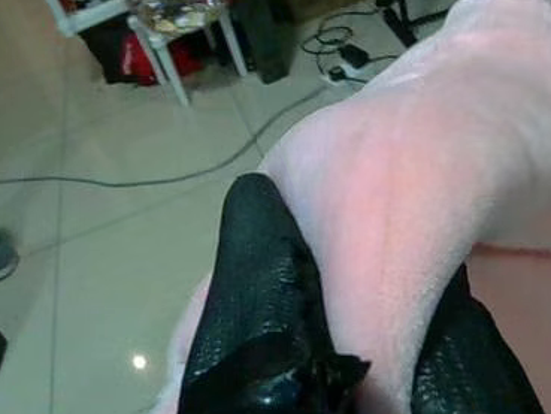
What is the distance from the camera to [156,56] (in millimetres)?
1853

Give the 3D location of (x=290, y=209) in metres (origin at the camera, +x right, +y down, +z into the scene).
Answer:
(0.002, 0.000, 0.074)

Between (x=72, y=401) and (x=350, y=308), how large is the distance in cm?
122.2

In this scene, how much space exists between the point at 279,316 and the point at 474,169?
2.8 centimetres

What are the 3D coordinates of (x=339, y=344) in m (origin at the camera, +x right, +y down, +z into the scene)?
(0.007, 0.014, 0.063)

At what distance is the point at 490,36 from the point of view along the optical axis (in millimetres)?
132

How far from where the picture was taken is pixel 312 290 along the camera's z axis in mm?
63

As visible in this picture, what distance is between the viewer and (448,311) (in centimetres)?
6.6

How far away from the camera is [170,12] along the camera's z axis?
1.612 meters

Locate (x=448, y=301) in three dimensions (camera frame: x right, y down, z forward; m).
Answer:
(0.019, 0.010, 0.067)

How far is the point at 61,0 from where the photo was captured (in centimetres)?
187.5

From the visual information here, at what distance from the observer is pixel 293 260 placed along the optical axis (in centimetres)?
6.5

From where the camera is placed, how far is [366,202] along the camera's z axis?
0.067 metres

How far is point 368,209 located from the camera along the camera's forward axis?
66mm

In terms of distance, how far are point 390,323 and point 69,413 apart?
1214mm
